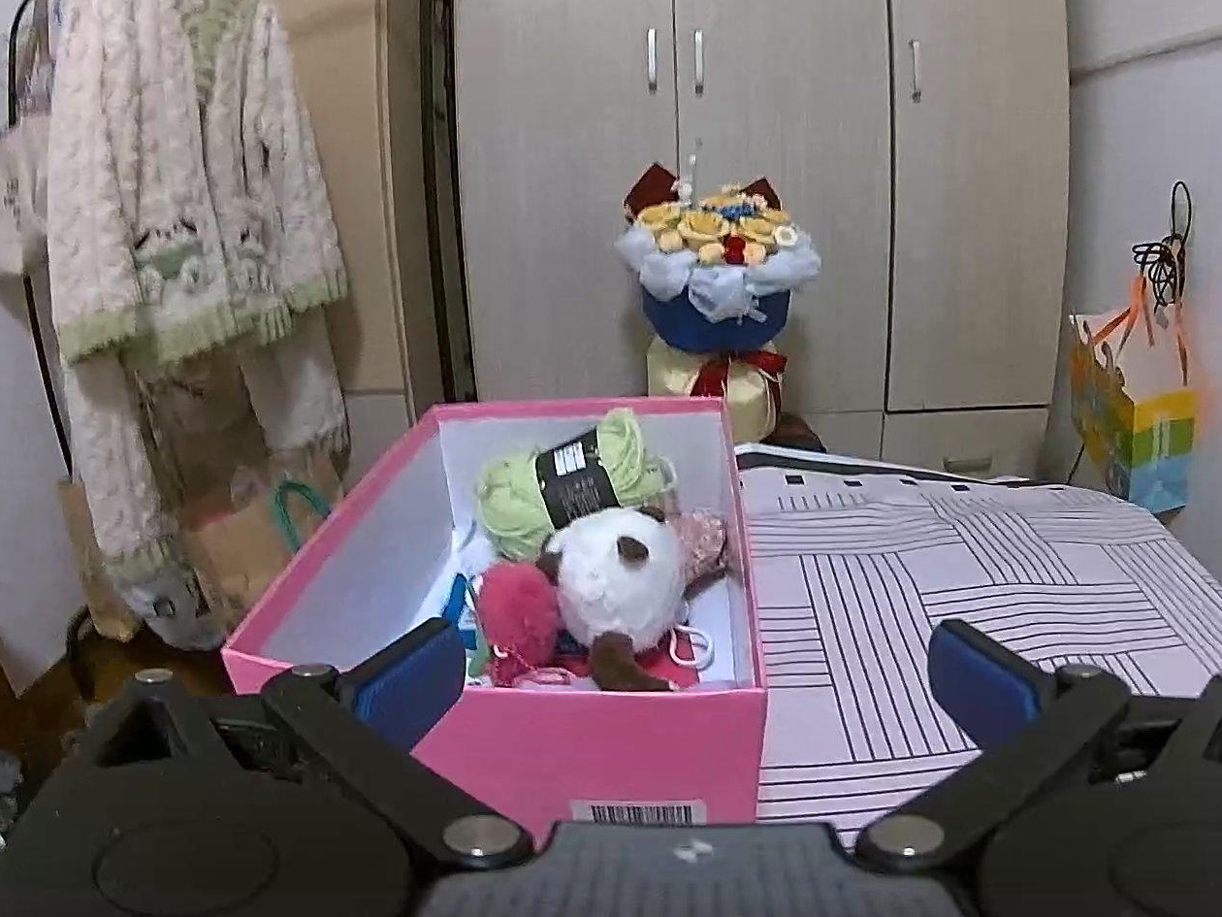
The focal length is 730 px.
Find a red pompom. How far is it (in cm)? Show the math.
Position in the image: (516, 612)
Edges: (508, 562), (529, 671)
Size in the image = √((529 − 508)² + (671 − 562)²) = 111 px
Actual size ≈ 5.5 cm
Depth = focal length × actual size / size in the image = 730 × 5.5 / 111 = 36.2 cm
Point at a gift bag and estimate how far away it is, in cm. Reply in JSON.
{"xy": [1130, 372], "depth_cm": 81.1}
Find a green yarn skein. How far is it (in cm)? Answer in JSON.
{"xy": [511, 507], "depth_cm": 43.7}
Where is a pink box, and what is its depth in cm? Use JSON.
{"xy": [548, 757], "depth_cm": 23.3}
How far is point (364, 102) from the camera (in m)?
1.102
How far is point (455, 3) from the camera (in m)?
0.963
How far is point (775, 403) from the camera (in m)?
1.043
